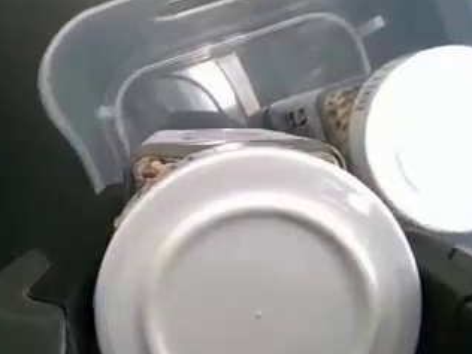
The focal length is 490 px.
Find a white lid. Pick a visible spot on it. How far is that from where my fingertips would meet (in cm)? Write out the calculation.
Where the fingertips would meet: at (230, 207), depth ≈ 10.9 cm
White lid: at (259, 286), depth ≈ 7.1 cm
Forward = object depth − fingertip depth = 7.1 − 10.9 = -3.8 cm
Right of the fingertips ≈ 0.1 cm
Down from the fingertips ≈ 0.5 cm
Straight-line distance = √(forward² + right² + down²) = √((-3.8)² + 0.1² + 0.5²) = 3.8 cm
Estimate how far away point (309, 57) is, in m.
0.23
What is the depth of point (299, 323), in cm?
7.1
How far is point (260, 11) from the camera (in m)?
0.23
